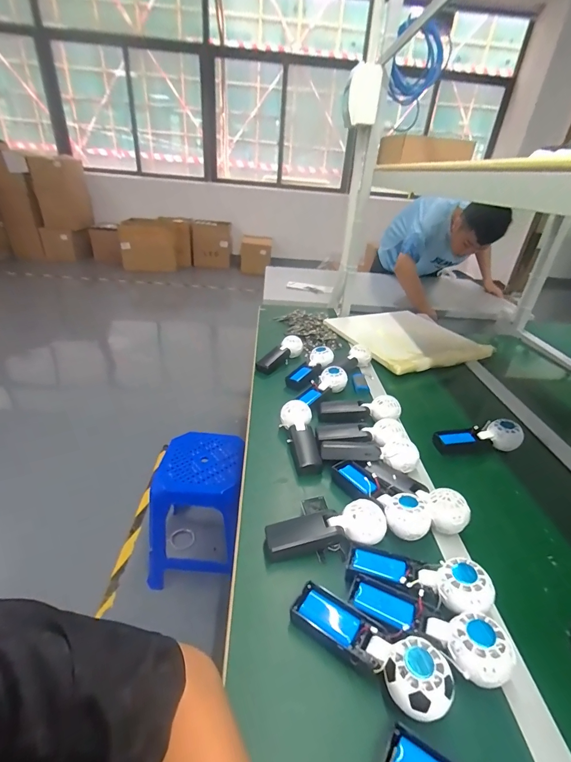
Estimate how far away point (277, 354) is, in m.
0.950
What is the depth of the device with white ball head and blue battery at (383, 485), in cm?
56.8
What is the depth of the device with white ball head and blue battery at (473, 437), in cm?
71.3
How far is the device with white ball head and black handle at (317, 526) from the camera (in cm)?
50.7
